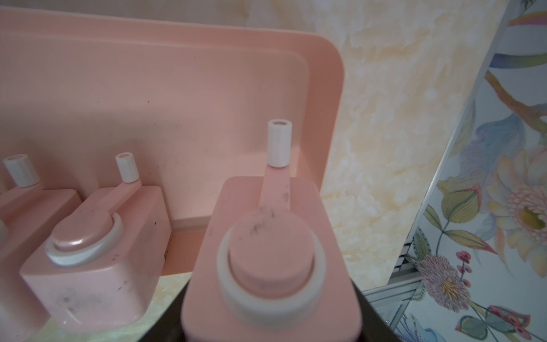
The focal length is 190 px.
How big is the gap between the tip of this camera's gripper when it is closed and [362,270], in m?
0.30

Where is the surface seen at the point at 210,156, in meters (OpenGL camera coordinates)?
(-0.051, 0.007, -0.173)

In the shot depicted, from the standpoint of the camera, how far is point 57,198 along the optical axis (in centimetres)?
14.8

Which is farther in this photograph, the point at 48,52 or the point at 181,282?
the point at 181,282

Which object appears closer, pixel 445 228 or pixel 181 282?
pixel 181 282

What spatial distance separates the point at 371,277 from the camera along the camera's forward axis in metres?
0.34

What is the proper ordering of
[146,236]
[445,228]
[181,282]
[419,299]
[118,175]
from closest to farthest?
[146,236]
[118,175]
[181,282]
[445,228]
[419,299]

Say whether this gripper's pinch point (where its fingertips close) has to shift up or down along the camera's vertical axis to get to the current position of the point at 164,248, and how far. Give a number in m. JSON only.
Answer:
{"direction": "down", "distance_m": 0.020}

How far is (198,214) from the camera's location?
0.20m

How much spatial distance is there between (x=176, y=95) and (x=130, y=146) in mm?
56

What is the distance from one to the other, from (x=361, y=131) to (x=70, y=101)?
0.24 meters

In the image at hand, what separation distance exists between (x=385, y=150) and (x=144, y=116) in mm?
239

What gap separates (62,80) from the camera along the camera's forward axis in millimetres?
128

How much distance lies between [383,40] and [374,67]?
1.9 centimetres

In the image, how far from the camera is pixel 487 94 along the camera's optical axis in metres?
0.25

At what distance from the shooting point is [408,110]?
0.20 metres

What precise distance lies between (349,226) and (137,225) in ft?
0.80

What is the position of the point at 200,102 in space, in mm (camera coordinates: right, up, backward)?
(-53, 45, -151)

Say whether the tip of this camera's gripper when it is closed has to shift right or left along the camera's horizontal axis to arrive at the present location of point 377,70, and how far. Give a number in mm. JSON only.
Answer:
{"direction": "right", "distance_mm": 99}

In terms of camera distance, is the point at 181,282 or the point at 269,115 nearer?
the point at 269,115

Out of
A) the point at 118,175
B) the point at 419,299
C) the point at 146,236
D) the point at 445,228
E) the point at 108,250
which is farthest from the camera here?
the point at 419,299

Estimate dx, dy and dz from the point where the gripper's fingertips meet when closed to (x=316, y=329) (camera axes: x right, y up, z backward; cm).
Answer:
(1.3, 0.8, 4.3)

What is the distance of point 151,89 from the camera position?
14.1 centimetres

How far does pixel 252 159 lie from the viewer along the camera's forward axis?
18.3cm

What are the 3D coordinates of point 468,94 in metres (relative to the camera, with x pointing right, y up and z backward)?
(0.215, 0.069, -0.204)

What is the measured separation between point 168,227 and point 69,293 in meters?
0.08

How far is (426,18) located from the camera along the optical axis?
0.16 metres
